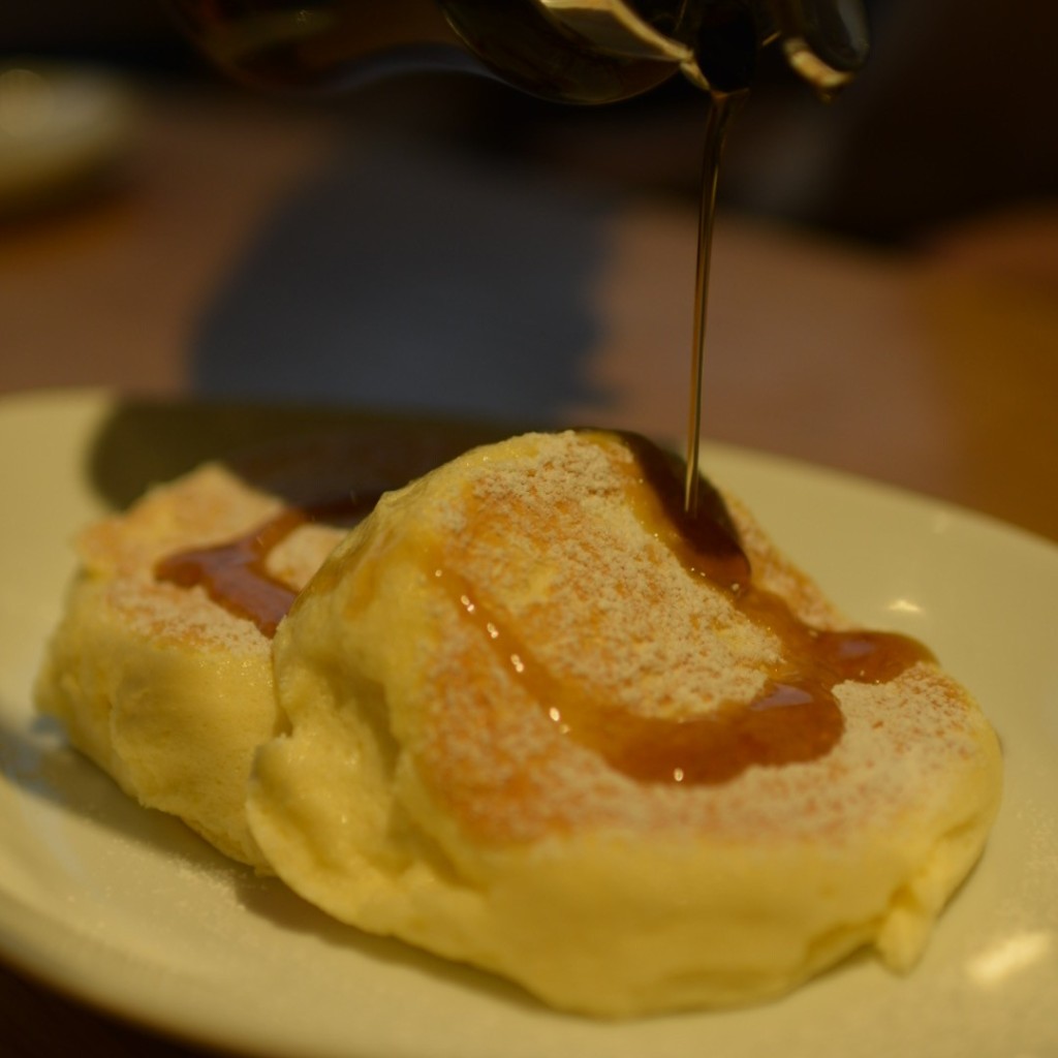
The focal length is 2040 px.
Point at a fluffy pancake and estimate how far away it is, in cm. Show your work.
Location: (608, 745)
Opposite edges: (274, 650), (977, 850)
Apparent span = √((977 - 274)² + (850 - 650)²) = 731 px
Actual span ≈ 9.3 cm
Depth = focal length × actual span / apparent span = 2040 × 9.3 / 731 = 26.0 cm
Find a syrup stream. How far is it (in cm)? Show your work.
Location: (706, 252)
Opposite edges: (687, 512), (718, 93)
Apparent span = √((718 - 687)² + (512 - 93)²) = 420 px
Actual span ≈ 6.0 cm
Depth = focal length × actual span / apparent span = 2040 × 6.0 / 420 = 29.1 cm
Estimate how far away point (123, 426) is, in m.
0.386
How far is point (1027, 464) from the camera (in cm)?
43.4
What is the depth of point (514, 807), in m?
0.246
